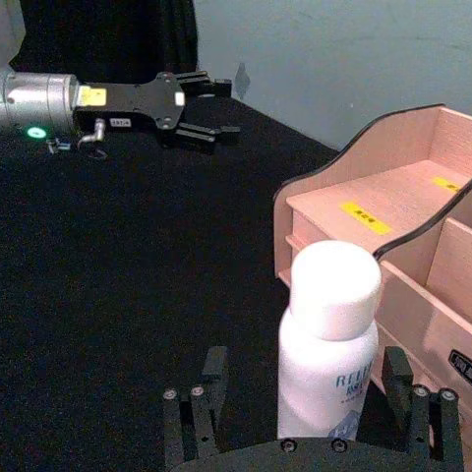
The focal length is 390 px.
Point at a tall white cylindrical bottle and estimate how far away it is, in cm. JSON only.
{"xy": [327, 331], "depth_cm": 15.1}
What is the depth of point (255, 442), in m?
0.239
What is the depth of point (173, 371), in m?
0.280
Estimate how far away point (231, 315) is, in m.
0.327
